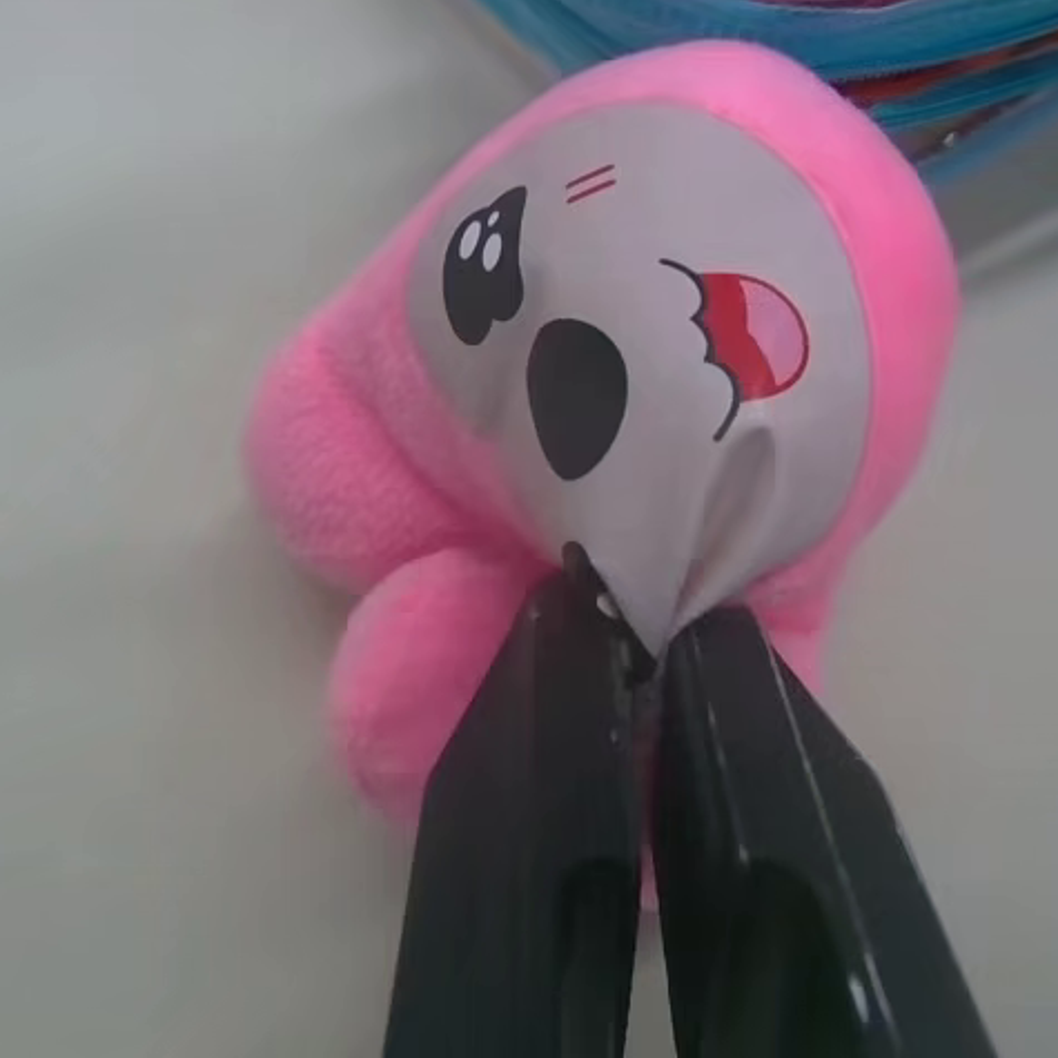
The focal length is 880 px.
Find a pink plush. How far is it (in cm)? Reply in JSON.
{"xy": [410, 477], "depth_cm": 10.5}
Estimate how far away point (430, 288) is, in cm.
9.5
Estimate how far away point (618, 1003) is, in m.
0.064
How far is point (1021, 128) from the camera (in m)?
0.129
